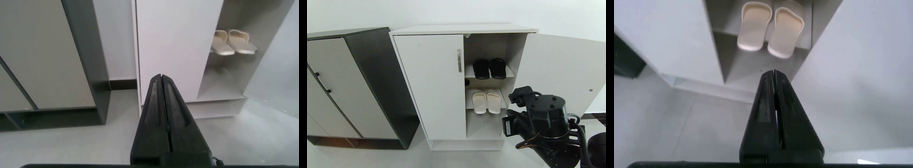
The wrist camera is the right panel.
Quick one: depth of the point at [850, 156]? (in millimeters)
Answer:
663 millimeters, roughly.
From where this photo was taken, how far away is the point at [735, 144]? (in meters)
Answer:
Roughly 0.677 meters.
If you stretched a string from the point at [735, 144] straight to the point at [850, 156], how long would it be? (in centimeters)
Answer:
I get 50.6 centimeters.
